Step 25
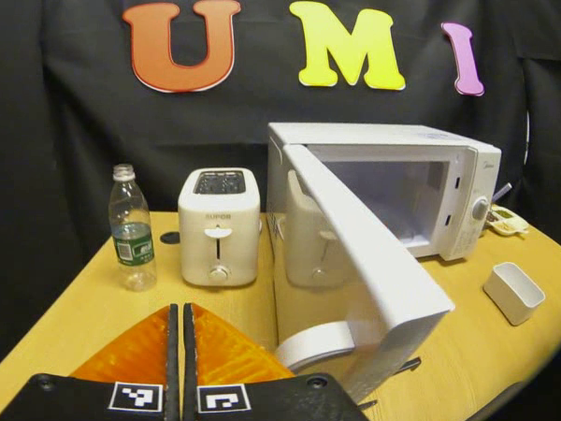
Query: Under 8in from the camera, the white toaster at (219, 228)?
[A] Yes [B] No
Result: [B]
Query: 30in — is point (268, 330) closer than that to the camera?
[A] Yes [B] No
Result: [A]
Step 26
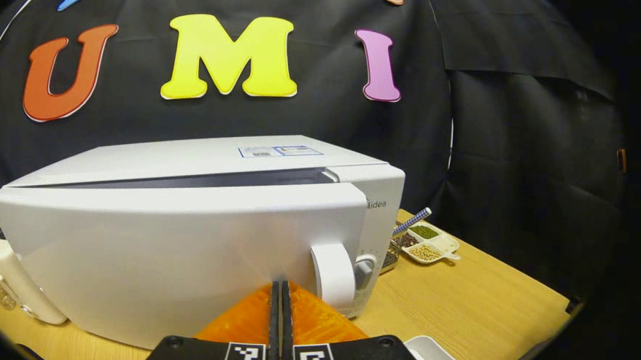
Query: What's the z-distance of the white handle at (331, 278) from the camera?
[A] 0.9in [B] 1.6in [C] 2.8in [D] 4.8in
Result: [D]
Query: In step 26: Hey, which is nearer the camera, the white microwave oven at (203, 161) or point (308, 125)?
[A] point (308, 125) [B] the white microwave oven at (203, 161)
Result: [B]
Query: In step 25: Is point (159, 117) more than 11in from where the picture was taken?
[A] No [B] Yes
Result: [B]
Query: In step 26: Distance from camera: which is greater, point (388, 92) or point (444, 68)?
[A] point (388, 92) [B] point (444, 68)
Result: [B]
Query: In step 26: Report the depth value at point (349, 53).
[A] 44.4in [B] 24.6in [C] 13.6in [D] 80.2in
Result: [B]
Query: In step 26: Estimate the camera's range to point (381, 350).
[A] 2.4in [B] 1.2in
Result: [A]
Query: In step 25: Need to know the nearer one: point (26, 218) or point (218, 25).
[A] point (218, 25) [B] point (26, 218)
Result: [B]
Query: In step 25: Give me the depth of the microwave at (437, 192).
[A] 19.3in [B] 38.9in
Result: [A]
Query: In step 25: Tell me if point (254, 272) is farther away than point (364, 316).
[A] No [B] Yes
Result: [B]
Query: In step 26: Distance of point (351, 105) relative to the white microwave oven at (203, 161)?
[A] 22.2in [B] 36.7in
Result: [A]
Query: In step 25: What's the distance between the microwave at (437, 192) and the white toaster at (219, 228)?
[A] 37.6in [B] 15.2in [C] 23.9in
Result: [B]
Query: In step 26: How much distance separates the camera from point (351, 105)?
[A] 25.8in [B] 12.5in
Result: [A]
